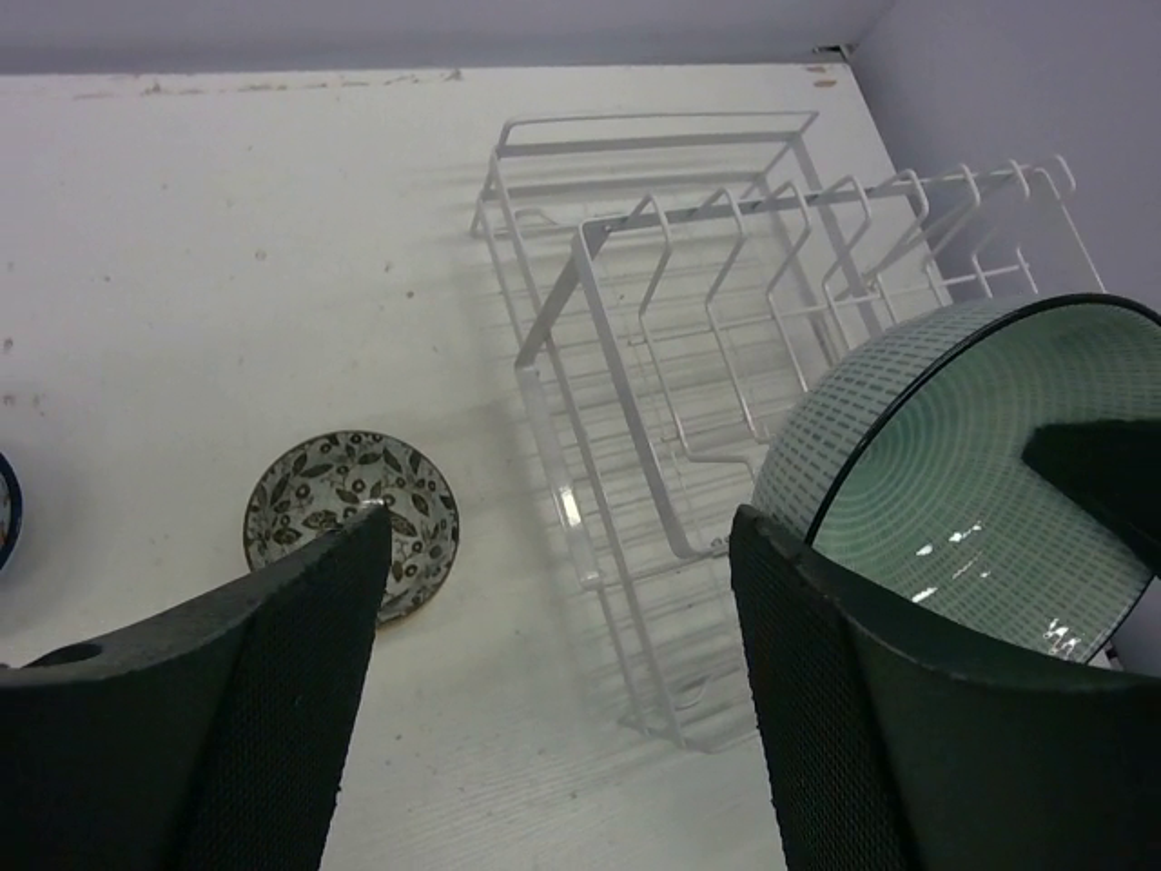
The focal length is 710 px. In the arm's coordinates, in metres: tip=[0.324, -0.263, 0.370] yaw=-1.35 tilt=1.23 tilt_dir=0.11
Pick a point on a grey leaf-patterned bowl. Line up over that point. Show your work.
Grey leaf-patterned bowl: at (316, 485)
Spot straight below the gripper: (410, 665)
Offset right in the image ≈ -0.069 m
Offset up in the image ≈ 0.103 m
Image right, in the arm's axes = (cos(yaw), sin(yaw)) = (cos(-1.35), sin(-1.35)) = (0.219, -0.976)
Image up, in the arm's axes = (-sin(yaw), cos(yaw)) = (0.976, 0.219)
Move = offset right × image right + offset up × image up = -0.069 × (0.219, -0.976) + 0.103 × (0.976, 0.219) = (0.085, 0.090) m
New position = tip + move = (0.324, -0.263) + (0.085, 0.090) = (0.409, -0.173) m
Distance to move = √(0.085² + 0.090²) = 0.124 m
Lined up before the move (within 0.02 m)? 0.124 ≥ 0.02, so no
